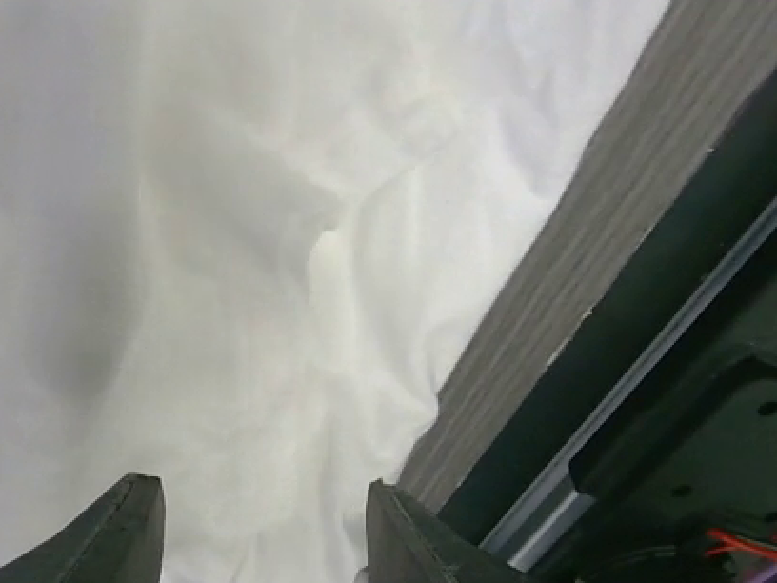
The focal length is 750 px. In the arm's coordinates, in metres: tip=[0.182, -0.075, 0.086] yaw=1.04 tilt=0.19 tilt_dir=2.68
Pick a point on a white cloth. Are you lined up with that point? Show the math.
White cloth: at (42, 218)
Where the gripper would land: (268, 302)
Gap right in the picture ≈ -0.056 m
Gap up in the picture ≈ 0.025 m
Picture right, in the arm's axes = (cos(yaw), sin(yaw)) = (cos(1.04), sin(1.04)) = (0.506, 0.862)
Picture up, in the arm's axes = (-sin(yaw), cos(yaw)) = (-0.862, 0.506)
Move = gap right × picture right + gap up × picture up = -0.056 × (0.506, 0.862) + 0.025 × (-0.862, 0.506) = (-0.050, -0.036) m
Target = tip + move = (0.182, -0.075) + (-0.050, -0.036) = (0.132, -0.111) m
Length of the move = √((-0.050)² + (-0.036)²) = 0.062 m
Lined up (within 0.02 m)? 0.062 ≥ 0.02, so no
